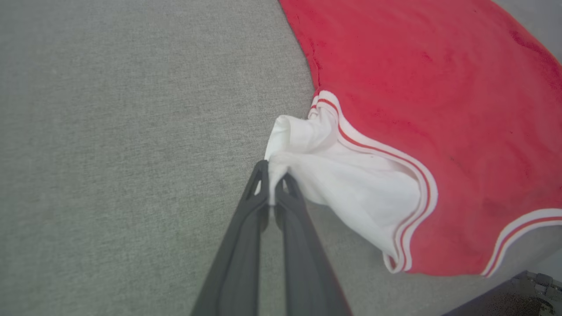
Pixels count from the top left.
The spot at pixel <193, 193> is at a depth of 146 mm.
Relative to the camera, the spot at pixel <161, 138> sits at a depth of 157 mm.
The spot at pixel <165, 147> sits 155 mm from the camera.
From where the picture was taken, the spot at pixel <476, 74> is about 224 mm away.
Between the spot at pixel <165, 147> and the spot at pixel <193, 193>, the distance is 40 mm.
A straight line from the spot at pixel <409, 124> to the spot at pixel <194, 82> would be 188 mm long.
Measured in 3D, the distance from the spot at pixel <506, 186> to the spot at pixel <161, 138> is 275 mm.
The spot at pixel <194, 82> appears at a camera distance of 181 mm.
